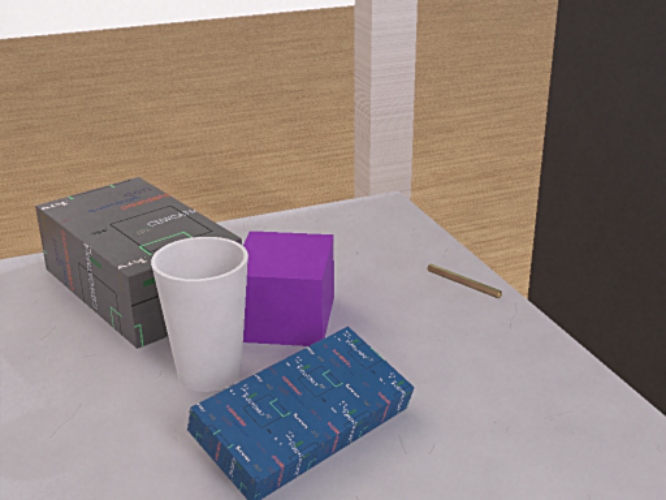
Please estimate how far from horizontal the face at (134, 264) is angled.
about 0 degrees
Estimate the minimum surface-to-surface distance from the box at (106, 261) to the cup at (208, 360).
about 0.036 m
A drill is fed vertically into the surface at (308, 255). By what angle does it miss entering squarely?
about 0 degrees
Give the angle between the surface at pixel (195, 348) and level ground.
about 84 degrees
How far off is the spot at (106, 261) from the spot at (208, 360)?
about 0.140 m
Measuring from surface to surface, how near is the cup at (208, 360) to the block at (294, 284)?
about 0.016 m
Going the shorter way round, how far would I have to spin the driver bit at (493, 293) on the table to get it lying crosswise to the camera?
about 42 degrees
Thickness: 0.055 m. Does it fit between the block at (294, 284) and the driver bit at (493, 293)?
yes
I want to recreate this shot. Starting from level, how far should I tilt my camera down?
about 27 degrees
